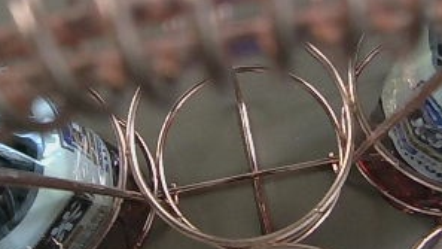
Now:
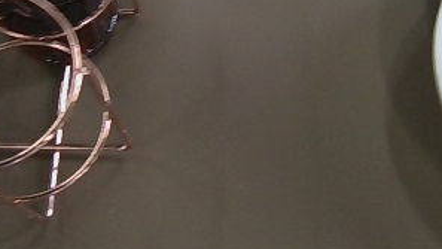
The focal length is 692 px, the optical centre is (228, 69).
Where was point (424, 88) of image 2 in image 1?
out of view
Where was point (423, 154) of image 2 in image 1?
out of view
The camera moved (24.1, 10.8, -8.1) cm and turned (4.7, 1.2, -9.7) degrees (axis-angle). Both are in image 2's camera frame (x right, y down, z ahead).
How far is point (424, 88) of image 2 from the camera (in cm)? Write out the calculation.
Same point in image 1: out of view, so can't triangulate
Estimated depth: about 42.1 cm
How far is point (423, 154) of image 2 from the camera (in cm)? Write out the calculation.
Same point in image 1: out of view, so can't triangulate
Estimated depth: about 40.5 cm
